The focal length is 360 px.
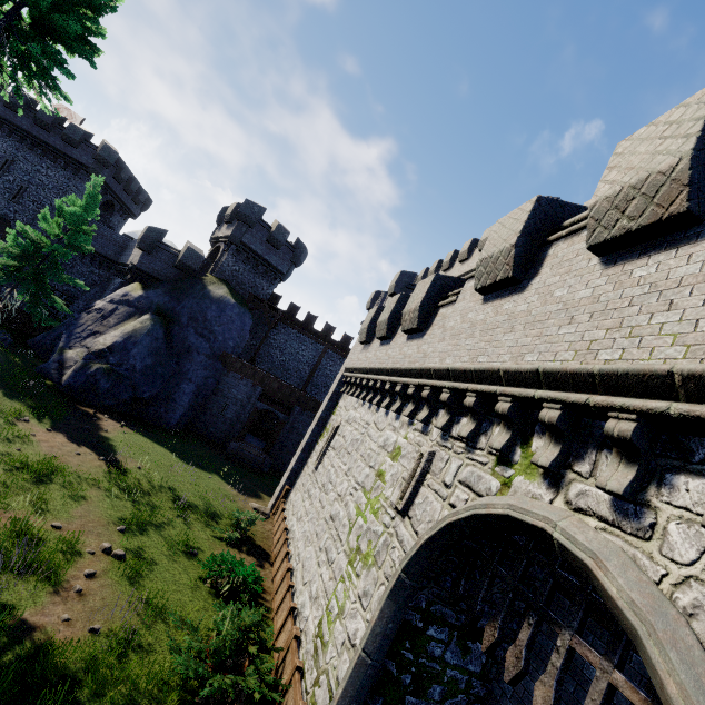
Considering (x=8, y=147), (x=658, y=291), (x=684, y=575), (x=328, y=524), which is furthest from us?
(x=8, y=147)

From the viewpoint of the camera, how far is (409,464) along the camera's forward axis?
27.4 ft

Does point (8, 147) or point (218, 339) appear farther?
point (8, 147)

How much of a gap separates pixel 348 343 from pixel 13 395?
24674 millimetres

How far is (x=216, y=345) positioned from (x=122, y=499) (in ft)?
45.1

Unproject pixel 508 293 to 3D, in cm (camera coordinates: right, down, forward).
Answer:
(318, -121, 724)

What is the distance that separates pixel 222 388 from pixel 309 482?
12370 mm

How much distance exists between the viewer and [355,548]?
8.64 meters

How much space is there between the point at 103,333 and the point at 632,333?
26.1 m

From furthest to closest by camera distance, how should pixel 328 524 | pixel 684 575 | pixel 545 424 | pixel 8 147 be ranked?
pixel 8 147, pixel 328 524, pixel 545 424, pixel 684 575

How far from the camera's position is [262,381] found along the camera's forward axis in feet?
84.6

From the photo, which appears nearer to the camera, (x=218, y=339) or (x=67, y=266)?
(x=218, y=339)

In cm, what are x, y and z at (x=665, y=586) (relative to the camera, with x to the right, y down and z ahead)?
(276, 206, 313)

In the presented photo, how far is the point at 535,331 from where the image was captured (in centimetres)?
580

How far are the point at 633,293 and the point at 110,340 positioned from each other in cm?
2489

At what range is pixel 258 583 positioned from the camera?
11633mm

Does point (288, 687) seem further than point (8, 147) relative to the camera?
No

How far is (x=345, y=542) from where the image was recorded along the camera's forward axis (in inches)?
370

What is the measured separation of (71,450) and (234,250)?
1921cm

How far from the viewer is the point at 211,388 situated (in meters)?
24.6

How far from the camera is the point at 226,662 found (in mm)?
8071

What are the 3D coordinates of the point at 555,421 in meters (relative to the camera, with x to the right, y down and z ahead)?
(2.67, 0.92, 4.68)

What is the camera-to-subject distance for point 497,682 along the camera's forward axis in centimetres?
658
